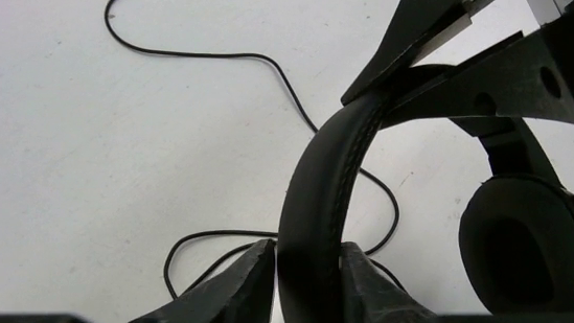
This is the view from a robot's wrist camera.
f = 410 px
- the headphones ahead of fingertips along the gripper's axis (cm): 2.8
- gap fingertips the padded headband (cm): 2.9
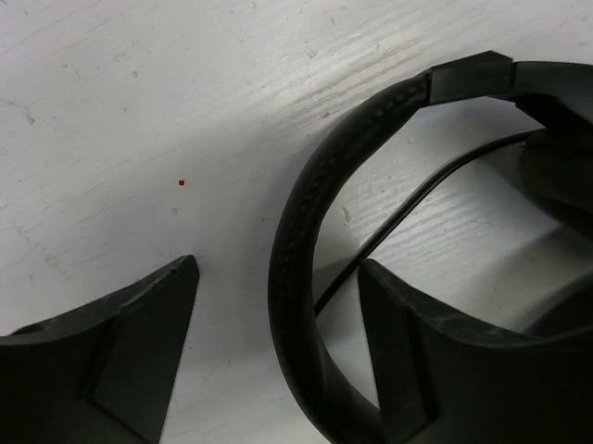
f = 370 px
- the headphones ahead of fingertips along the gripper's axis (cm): 2.0
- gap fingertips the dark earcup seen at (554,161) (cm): 10.9
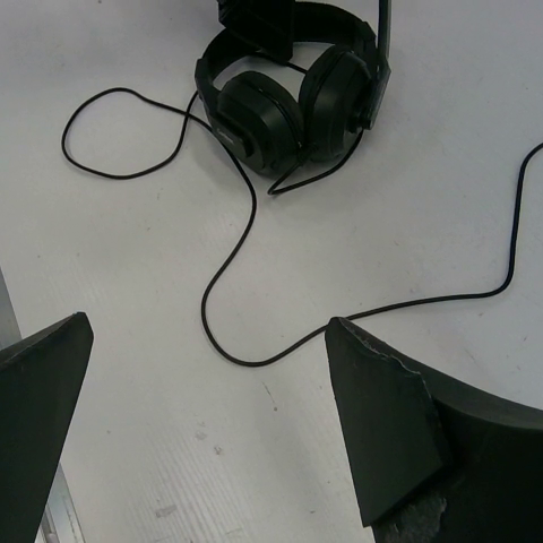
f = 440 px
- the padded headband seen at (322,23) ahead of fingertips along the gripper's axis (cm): 37.1
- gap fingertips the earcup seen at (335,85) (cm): 25.3
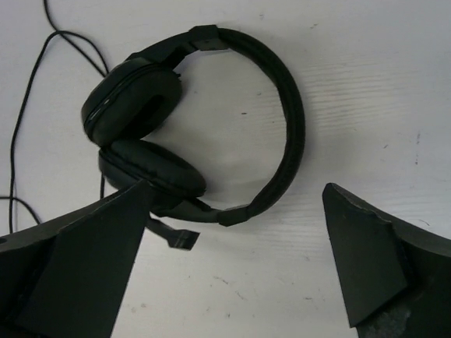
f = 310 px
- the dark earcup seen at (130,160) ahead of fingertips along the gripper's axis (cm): 6.2
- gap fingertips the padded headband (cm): 15.2
